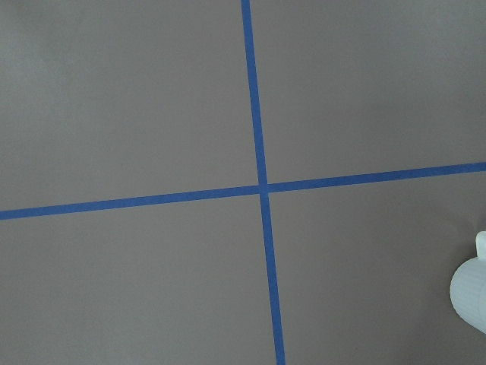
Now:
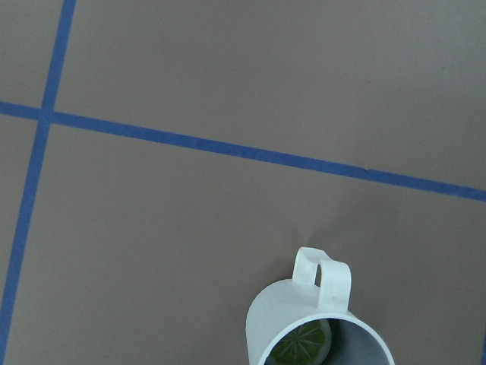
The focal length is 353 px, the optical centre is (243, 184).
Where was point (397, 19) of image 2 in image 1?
out of view
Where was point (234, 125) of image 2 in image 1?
[397, 157]
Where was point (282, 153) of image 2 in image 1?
[438, 167]
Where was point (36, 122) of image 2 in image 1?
[258, 195]
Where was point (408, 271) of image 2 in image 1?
out of view
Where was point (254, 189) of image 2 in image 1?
[425, 199]
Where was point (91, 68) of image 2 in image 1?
[284, 147]
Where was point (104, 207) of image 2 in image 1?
[322, 242]
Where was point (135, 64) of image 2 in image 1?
[313, 134]
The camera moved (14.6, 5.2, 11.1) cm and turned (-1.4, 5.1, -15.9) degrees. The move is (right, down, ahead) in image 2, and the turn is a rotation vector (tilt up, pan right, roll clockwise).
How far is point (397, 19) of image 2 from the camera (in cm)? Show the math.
In image 1: out of view, so can't triangulate
Estimated depth: about 30.7 cm
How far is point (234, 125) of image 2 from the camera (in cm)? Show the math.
In image 1: (397, 157)
Lens distortion: small
Without the rotation = (397, 157) rotated by (1.4, -5.1, 15.9) degrees = (364, 187)
Shift in x = 364 - 234 = 130 px
Pixels from centre = 364 - 243 = 121 px
Depth = (focal length * move right - pixels from centre * move ahead) / shift = (353 * 14.6 - 121 * 11.1) / 130 = (5153.8 - 1343.1) / 130 = 3810.7 / 130 = 29.3 cm
